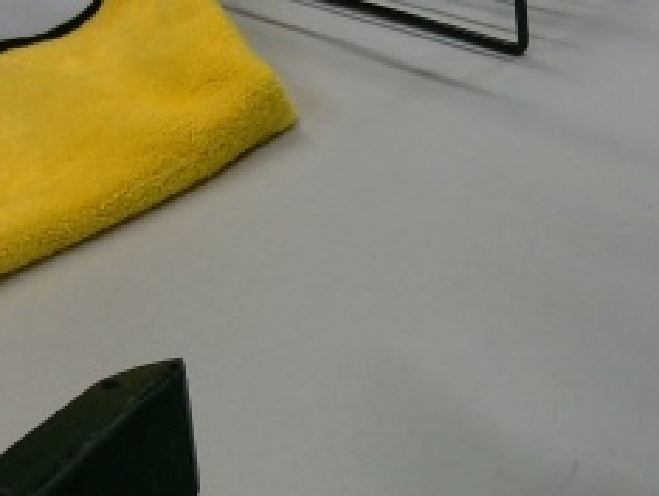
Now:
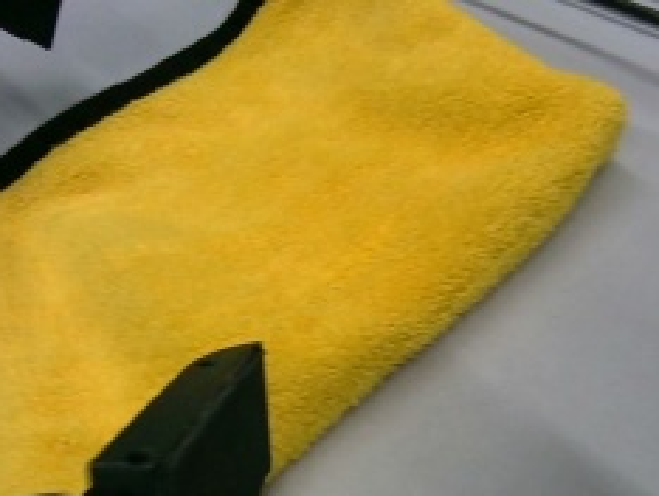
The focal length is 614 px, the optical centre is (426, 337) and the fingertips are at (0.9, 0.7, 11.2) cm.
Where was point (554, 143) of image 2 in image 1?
[215, 106]
